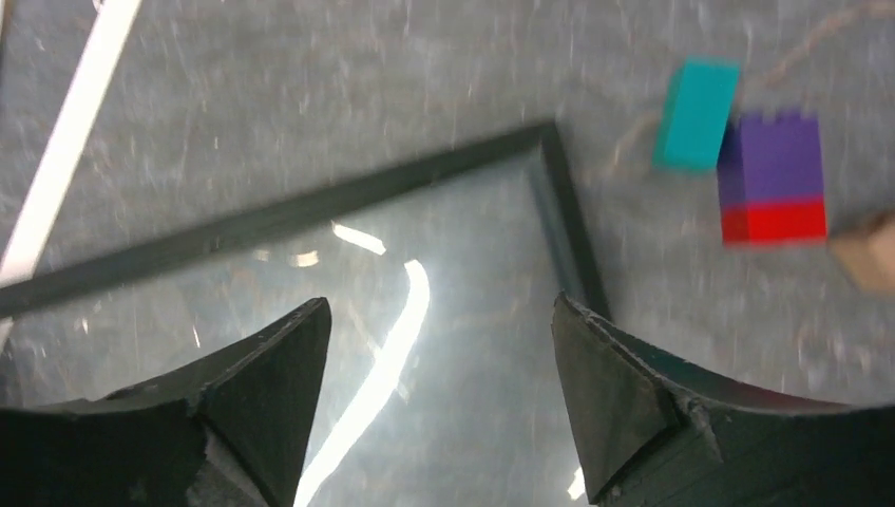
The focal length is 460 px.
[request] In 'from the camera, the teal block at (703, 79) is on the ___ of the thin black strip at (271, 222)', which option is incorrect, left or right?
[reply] left
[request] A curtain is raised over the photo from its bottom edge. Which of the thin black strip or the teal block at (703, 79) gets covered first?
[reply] the thin black strip
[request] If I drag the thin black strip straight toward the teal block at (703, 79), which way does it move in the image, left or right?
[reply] right
